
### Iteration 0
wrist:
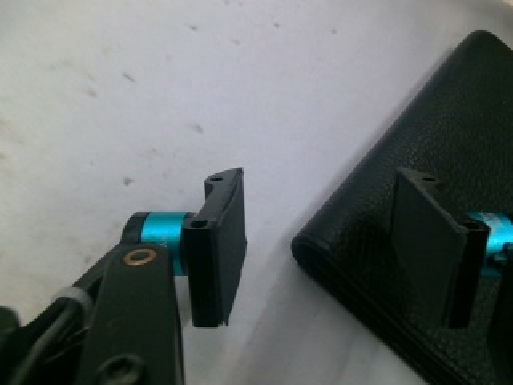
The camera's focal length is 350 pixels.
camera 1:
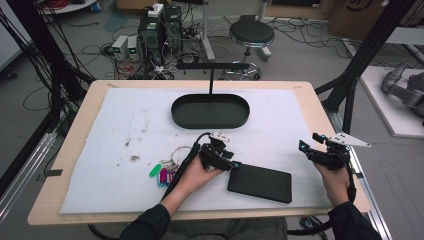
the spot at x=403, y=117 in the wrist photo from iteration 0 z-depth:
154 mm
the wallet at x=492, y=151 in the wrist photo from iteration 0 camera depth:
151 mm

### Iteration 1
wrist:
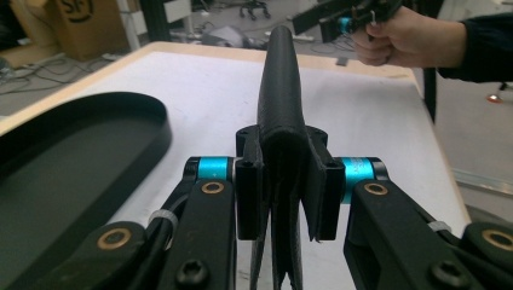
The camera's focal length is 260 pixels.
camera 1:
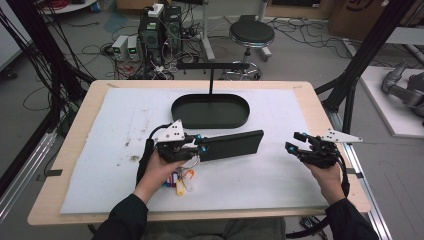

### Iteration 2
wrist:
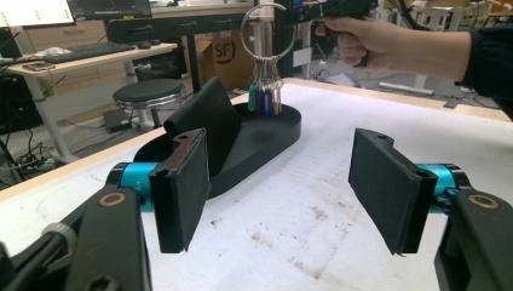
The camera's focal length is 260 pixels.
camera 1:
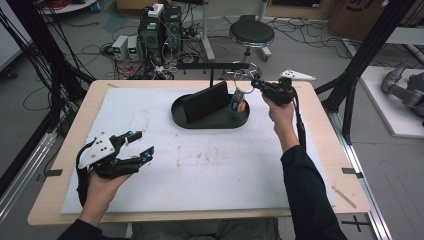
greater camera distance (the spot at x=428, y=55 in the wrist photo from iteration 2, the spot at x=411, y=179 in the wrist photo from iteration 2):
the spot at x=428, y=55 in the wrist photo from iteration 2
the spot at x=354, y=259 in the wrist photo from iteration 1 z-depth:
75 mm
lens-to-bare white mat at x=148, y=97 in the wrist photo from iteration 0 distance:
134 mm
